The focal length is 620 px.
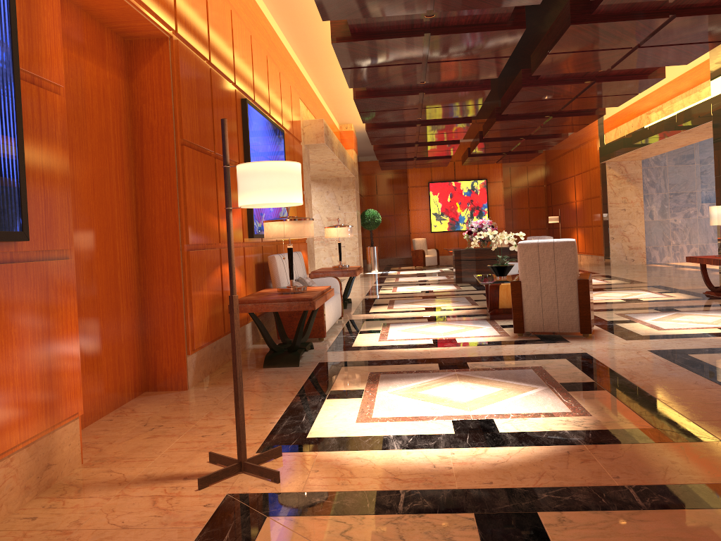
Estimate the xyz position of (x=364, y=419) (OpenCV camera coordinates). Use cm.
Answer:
(2, 103, 368)

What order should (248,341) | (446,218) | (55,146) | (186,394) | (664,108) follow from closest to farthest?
1. (55,146)
2. (186,394)
3. (248,341)
4. (664,108)
5. (446,218)

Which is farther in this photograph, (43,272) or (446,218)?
(446,218)

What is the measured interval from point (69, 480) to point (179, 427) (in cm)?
82

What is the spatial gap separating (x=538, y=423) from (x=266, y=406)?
1725 mm

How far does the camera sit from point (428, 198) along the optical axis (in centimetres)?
2145

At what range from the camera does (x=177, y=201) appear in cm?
466

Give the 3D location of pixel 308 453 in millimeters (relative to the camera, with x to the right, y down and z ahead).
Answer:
(-261, 1048, 3148)

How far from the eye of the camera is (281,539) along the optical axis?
2245 millimetres

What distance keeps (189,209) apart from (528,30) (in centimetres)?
703

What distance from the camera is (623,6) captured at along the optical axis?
6.61 metres

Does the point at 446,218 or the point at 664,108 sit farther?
the point at 446,218

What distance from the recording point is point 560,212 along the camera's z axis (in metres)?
19.4

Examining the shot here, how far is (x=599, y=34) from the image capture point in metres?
7.21

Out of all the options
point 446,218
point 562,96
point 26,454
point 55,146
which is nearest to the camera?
point 26,454

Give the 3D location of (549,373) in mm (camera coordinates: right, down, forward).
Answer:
(1397, 947, 4611)

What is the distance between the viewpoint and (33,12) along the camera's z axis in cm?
285

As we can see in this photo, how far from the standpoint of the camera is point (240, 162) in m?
6.33

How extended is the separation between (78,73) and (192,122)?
1098mm

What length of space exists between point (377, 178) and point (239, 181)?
21.1 m

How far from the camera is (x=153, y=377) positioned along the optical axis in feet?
15.4

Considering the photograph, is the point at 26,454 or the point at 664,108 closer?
the point at 26,454

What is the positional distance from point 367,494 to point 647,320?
5.29 metres
